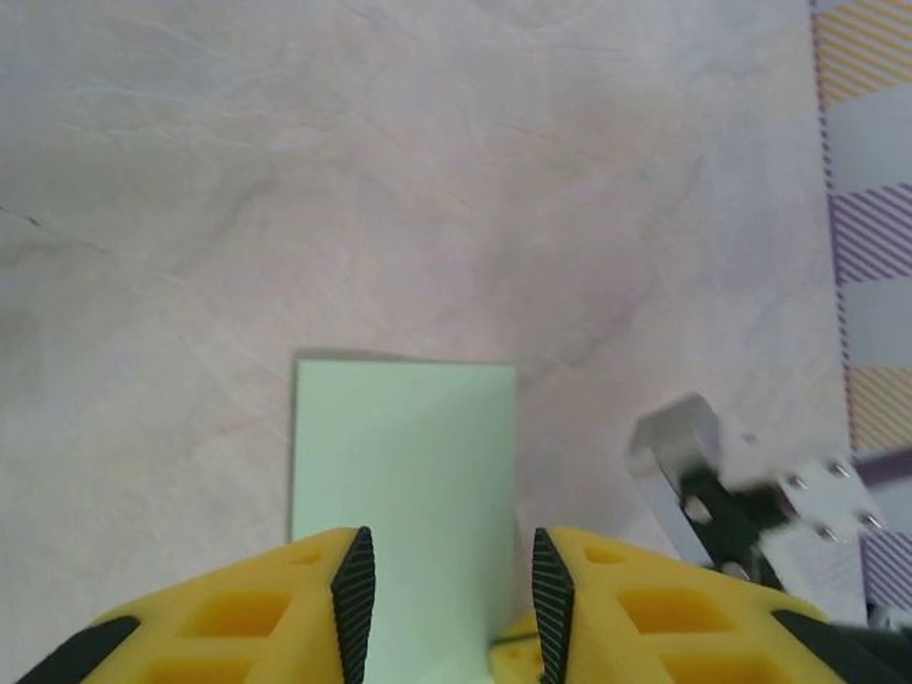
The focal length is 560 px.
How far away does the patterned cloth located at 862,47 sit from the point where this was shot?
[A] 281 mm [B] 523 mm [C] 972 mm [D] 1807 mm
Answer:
[B]
